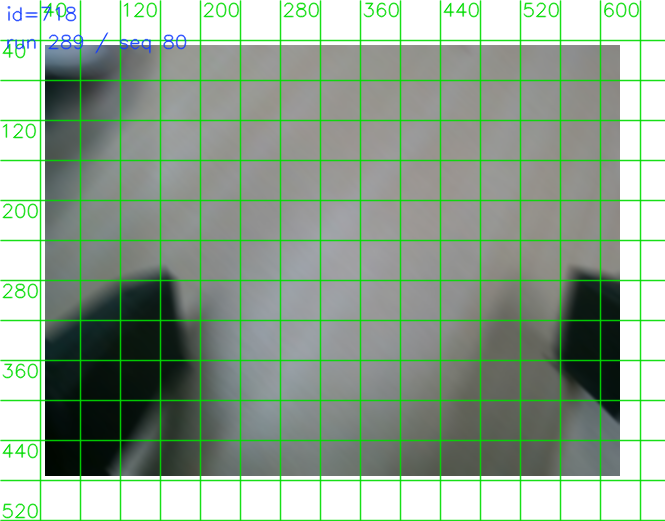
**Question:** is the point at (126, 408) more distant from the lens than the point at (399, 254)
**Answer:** no

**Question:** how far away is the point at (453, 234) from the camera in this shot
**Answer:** 11.4 centimeters

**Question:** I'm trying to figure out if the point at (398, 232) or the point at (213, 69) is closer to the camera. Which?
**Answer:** the point at (398, 232)

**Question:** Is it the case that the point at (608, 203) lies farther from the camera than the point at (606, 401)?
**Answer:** yes

